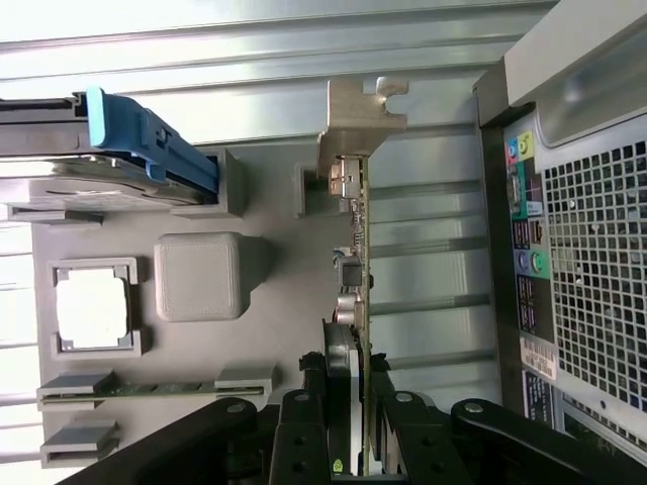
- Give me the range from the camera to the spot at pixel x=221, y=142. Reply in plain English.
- The spot at pixel x=221, y=142 sits about 0.27 m away.
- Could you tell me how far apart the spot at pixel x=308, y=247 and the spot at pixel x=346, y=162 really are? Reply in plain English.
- They're about 0.13 m apart.
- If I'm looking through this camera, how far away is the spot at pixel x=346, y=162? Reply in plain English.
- Depth: 0.14 m.
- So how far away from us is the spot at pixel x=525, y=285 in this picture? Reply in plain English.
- Approximately 0.25 m.
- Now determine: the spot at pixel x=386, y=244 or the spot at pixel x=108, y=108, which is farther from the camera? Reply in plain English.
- Farther: the spot at pixel x=386, y=244
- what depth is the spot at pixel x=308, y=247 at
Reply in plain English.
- About 0.27 m from the camera.
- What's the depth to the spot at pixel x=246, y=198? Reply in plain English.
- 0.27 m.
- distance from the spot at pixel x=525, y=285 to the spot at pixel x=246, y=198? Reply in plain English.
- approx 0.19 m
